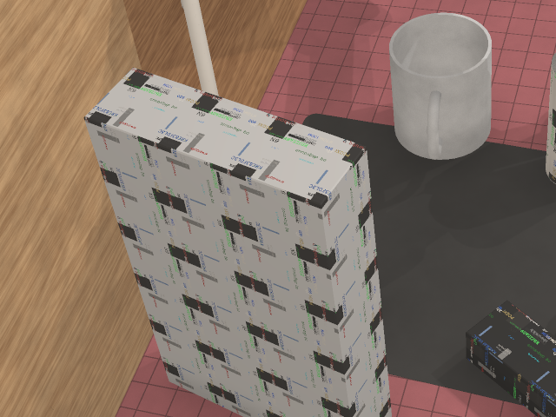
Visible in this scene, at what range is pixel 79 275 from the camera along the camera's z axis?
1.50m

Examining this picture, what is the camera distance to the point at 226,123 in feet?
2.48

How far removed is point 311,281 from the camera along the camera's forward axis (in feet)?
2.50

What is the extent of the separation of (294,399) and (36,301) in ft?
1.95

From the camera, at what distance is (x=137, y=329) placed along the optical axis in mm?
1706

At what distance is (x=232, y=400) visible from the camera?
3.122ft

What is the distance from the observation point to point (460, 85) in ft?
3.49

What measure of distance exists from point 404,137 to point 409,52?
3.16 inches

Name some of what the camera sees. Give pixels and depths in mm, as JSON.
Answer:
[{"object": "mug", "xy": [442, 101], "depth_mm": 1075}]

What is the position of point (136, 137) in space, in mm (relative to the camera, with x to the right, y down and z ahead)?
(-89, -44, 760)

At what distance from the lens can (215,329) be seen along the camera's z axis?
2.898 ft

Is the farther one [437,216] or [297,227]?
[437,216]

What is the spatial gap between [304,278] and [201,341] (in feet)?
0.56

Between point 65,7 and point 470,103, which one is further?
point 65,7

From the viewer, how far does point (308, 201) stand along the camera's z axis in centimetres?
70.4

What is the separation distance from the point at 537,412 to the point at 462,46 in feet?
1.22

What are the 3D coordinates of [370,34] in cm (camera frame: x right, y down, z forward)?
(9.7, -18.2, 126.6)
